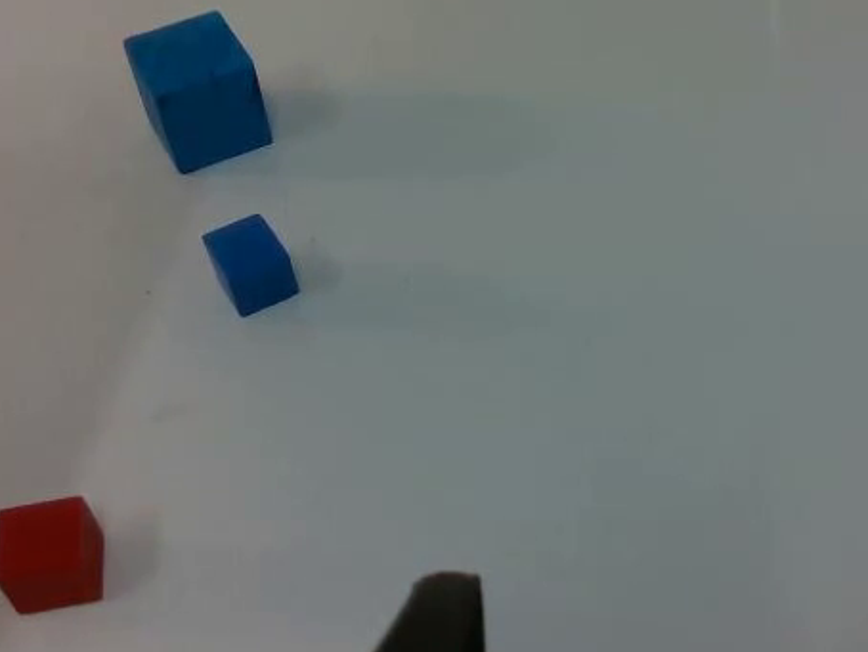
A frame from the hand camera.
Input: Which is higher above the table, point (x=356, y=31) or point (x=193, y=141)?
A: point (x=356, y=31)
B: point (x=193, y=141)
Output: B
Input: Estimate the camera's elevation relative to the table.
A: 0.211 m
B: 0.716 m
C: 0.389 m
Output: C
